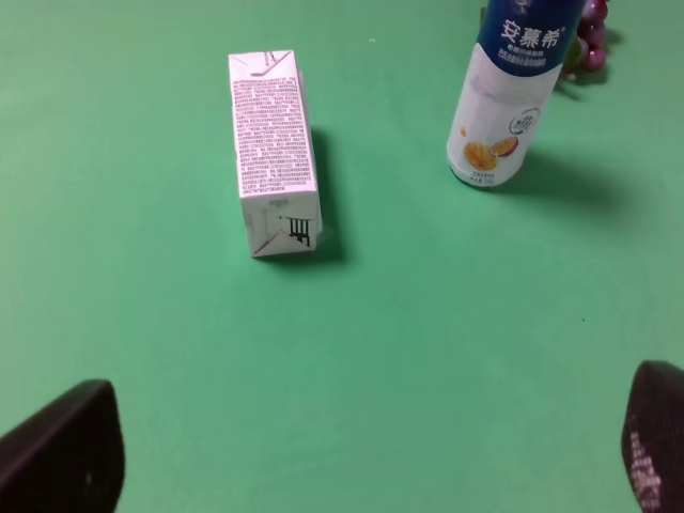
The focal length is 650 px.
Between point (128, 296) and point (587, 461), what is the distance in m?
0.267

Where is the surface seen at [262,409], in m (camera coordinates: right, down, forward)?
(-0.042, 0.084, 0.348)

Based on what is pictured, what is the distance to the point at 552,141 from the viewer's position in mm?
452

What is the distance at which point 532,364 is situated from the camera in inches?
14.40

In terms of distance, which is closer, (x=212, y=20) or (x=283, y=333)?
(x=283, y=333)

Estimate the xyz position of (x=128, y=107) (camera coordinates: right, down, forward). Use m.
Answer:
(-0.148, -0.101, 0.456)

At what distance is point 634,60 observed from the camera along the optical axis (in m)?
0.496

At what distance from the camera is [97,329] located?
370mm

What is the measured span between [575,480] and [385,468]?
9.7 centimetres

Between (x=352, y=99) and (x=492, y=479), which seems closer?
(x=492, y=479)

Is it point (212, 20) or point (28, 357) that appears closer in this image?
point (28, 357)

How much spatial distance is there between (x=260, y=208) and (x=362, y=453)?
0.140 meters

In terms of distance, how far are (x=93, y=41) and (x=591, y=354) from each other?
40.9cm

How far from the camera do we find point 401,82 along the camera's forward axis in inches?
18.78

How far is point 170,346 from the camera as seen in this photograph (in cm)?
36.5

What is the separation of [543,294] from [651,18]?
280mm

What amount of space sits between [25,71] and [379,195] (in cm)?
27.3

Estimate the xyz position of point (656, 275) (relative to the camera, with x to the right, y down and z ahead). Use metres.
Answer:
(0.192, 0.013, 0.398)

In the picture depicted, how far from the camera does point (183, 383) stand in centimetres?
35.4

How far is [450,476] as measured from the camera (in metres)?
0.333

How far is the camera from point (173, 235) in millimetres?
403
